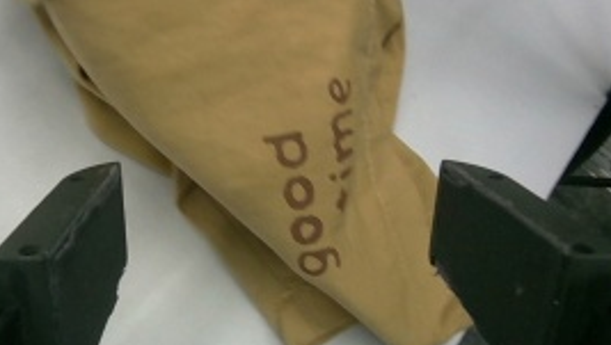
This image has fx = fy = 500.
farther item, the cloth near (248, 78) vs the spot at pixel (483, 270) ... the cloth near (248, 78)
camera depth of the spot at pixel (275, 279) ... 17.7 cm
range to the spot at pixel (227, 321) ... 16.8 cm
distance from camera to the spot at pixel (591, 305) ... 7.4 cm
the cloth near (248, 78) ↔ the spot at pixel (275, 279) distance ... 7.2 cm
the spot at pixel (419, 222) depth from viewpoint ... 20.6 cm
